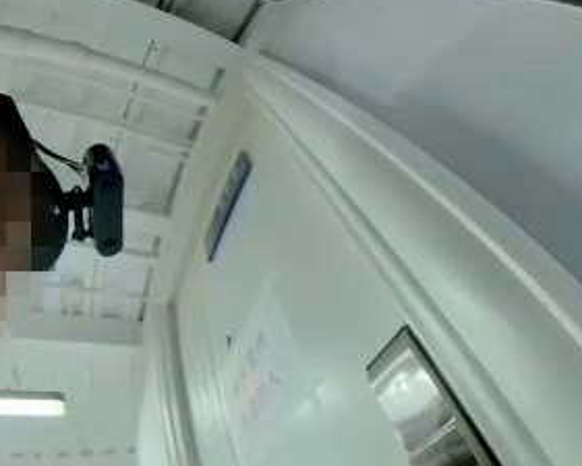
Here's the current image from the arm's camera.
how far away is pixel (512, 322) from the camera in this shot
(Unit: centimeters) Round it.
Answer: 14 centimeters, roughly.
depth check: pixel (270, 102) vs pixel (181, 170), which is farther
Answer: Pixel (181, 170) is farther.
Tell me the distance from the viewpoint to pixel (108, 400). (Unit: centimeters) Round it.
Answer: Roughly 167 centimeters from the viewpoint.
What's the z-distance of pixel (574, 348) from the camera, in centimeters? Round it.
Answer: 11 centimeters.
